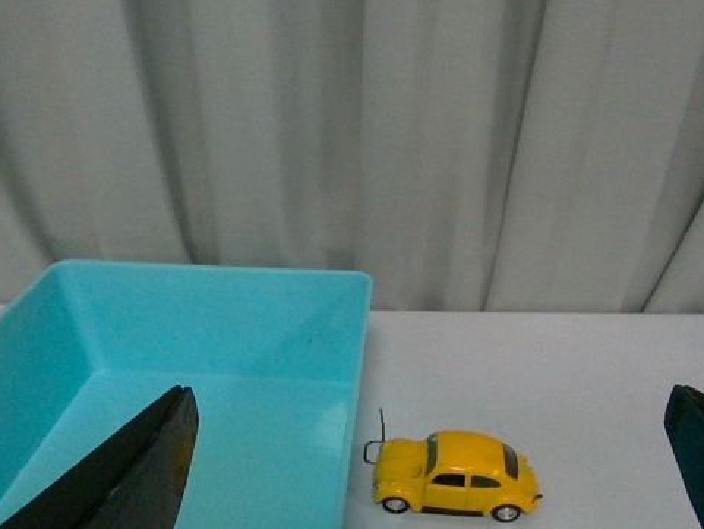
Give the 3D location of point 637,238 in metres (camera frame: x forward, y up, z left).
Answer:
(0.512, 0.024, -0.255)

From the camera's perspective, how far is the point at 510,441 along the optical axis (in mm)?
429

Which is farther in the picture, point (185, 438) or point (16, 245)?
point (16, 245)

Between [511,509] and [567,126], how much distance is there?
0.285 metres

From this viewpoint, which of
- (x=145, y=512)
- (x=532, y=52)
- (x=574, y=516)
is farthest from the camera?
(x=532, y=52)

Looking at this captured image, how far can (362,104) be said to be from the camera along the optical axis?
0.452m

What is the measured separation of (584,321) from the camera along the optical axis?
0.556 meters

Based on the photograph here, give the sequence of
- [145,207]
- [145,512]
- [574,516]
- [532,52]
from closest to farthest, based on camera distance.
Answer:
[145,512] → [574,516] → [532,52] → [145,207]

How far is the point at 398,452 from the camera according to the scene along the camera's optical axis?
378 mm

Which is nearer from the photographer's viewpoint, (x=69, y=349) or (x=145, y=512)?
(x=145, y=512)

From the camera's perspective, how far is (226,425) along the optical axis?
0.442 m

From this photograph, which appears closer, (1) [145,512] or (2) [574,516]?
(1) [145,512]

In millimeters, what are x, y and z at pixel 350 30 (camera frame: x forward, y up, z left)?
(435, 174, 1)

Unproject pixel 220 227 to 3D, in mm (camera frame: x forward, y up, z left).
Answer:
(522, 32, 116)

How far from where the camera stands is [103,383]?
0.484 m

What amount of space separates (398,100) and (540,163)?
0.128 metres

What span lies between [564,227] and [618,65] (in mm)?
144

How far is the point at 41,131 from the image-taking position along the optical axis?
0.487m

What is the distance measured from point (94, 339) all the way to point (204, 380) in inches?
3.75

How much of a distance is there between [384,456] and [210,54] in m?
0.312

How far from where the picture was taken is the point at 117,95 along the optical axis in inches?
17.61

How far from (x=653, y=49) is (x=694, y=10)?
0.113 feet

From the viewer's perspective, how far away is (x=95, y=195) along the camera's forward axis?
50.1 cm
